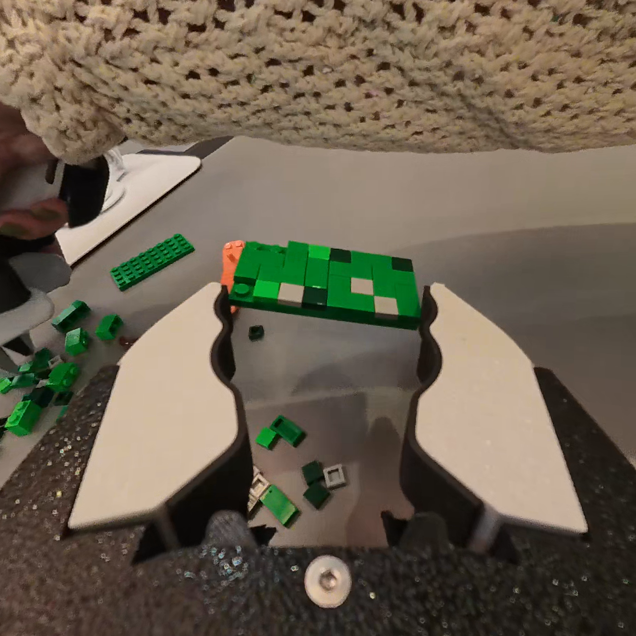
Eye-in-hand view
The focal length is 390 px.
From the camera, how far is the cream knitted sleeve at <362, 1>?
11.2 centimetres
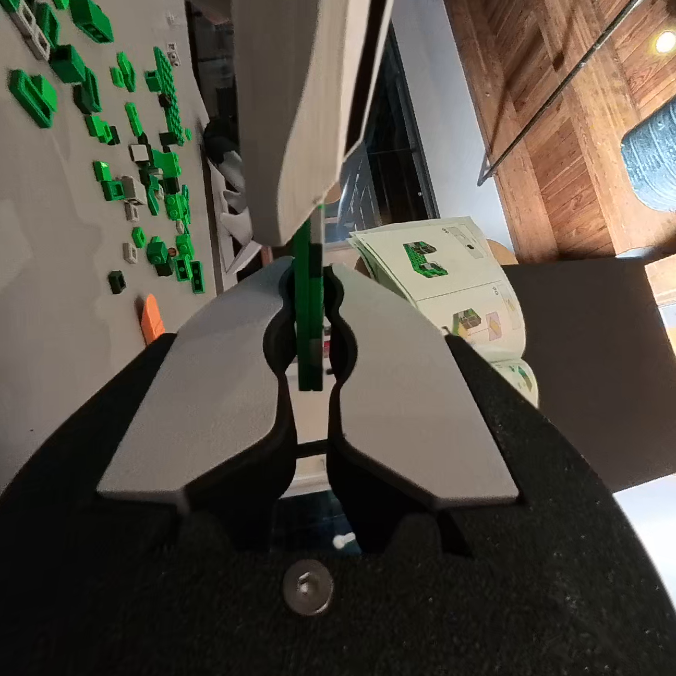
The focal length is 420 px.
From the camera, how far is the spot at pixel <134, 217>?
19.4 centimetres
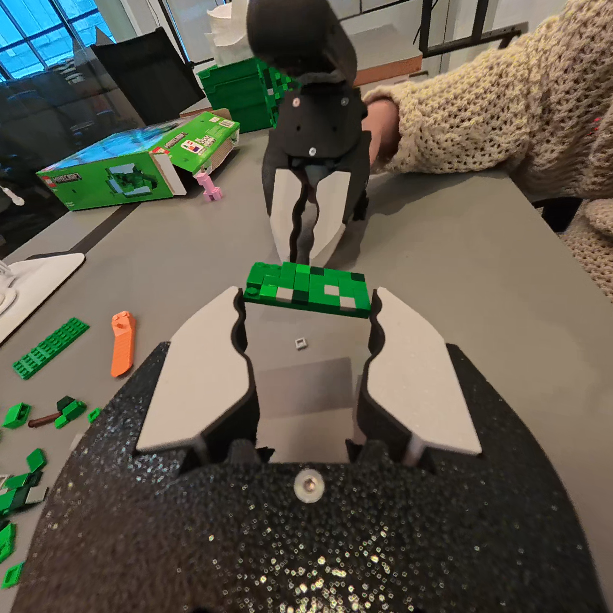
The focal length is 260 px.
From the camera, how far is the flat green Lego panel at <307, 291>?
13.2 centimetres
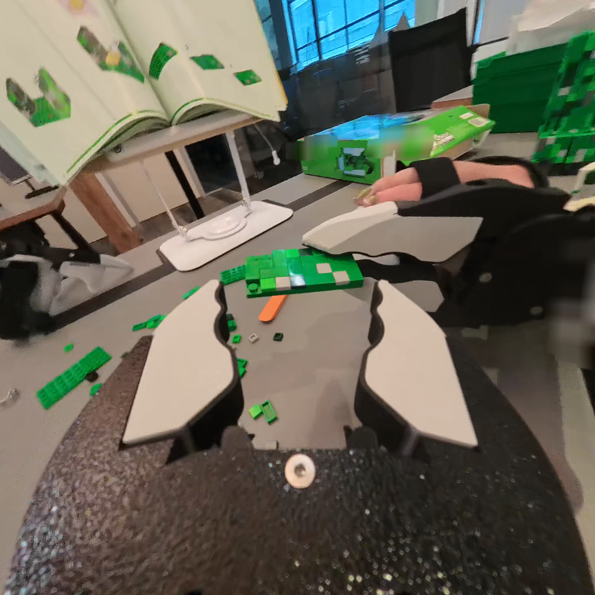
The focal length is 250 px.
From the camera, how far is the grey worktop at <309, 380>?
19.7 centimetres
